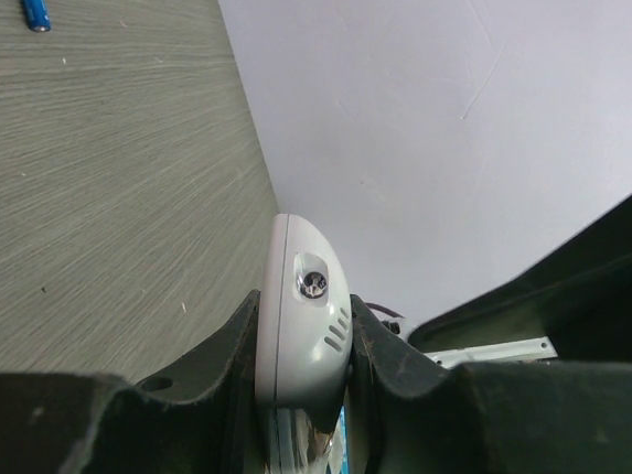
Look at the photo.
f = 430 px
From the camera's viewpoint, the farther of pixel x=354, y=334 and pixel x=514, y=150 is pixel x=514, y=150.
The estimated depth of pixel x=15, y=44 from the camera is 23.6 cm.
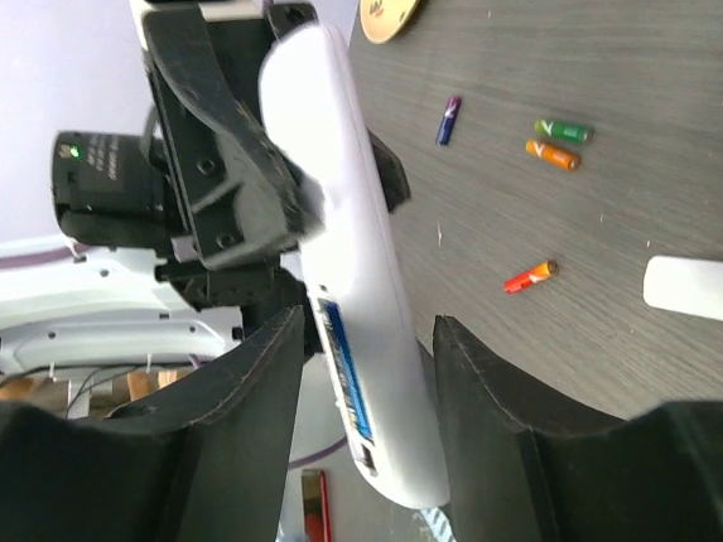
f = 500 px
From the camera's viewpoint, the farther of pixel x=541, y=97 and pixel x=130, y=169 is pixel x=541, y=97.
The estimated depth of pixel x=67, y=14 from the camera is 56.8 cm.
